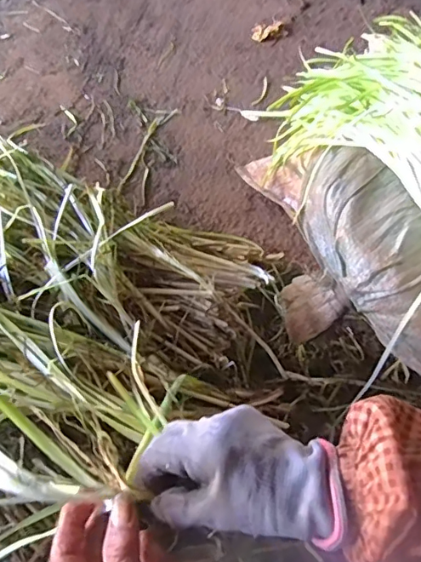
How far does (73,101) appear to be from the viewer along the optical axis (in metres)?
1.030

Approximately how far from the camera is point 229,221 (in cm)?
87.4

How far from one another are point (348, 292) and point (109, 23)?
0.970 m

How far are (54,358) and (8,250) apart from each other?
0.135 meters

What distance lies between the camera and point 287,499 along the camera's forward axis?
1.051 feet

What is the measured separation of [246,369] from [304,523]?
36.8 cm

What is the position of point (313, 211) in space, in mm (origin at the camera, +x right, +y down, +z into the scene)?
(135, -92, 666)

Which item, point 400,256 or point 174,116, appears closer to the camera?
point 400,256

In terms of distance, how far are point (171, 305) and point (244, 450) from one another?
25.8cm

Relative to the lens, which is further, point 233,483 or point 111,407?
point 111,407

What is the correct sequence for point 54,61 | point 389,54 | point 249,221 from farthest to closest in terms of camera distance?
point 54,61
point 249,221
point 389,54

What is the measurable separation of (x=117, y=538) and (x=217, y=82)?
38.45 inches

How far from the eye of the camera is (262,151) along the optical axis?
3.173ft

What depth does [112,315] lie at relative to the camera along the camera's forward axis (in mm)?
527

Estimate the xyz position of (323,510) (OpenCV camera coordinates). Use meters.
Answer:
(0.068, 0.140, 0.315)

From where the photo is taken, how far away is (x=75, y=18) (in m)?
1.197

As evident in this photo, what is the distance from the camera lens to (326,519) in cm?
31.4

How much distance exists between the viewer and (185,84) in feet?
3.514

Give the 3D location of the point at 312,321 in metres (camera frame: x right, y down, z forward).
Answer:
(0.130, 0.052, 0.653)

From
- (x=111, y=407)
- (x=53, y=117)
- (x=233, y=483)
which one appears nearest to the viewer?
(x=233, y=483)

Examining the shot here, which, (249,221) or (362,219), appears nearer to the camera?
(362,219)

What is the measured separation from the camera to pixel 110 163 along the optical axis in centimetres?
93.8

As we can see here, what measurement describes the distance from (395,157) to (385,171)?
20 millimetres
